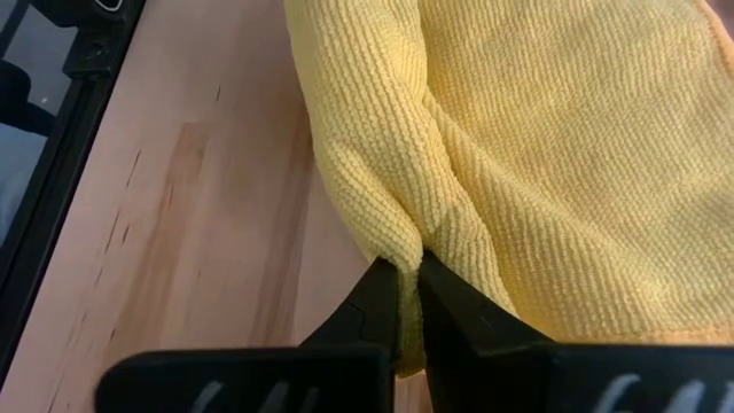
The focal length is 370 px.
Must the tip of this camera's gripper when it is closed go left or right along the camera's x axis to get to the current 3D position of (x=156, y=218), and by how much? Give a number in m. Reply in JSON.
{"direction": "left", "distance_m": 0.075}

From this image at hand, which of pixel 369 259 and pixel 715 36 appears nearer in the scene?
pixel 369 259

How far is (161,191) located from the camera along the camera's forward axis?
0.380 feet

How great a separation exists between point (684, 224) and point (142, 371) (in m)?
0.17

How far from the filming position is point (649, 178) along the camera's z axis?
0.464ft

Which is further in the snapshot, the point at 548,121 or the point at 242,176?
the point at 548,121

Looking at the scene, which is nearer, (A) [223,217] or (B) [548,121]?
(A) [223,217]

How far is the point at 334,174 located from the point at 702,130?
147mm

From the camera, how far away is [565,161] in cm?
14.4

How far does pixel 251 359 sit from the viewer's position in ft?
0.11

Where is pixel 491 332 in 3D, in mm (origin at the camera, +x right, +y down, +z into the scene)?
(20, 21, 62)

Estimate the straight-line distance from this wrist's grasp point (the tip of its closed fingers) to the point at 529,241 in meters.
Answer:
0.05

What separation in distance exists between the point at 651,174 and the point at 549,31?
0.07 m

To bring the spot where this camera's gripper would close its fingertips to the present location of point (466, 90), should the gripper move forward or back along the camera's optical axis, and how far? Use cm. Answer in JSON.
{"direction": "forward", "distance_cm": 4.2}

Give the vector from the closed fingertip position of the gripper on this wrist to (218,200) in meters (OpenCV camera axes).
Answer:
(-0.057, -0.021, 0.004)

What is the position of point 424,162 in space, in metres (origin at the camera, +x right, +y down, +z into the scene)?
(0.016, -0.013, 0.107)

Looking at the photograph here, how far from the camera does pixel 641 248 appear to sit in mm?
134

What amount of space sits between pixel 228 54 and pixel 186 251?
0.235ft

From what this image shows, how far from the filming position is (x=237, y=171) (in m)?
0.12

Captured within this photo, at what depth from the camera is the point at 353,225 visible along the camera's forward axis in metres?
0.10

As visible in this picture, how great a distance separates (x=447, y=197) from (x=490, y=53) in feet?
0.27

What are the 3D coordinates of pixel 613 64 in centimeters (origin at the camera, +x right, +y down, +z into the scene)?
(10.1, -5.9, 15.2)

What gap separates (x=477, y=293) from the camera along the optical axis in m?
0.08

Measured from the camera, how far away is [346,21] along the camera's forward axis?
0.12 metres

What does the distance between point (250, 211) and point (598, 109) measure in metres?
0.14
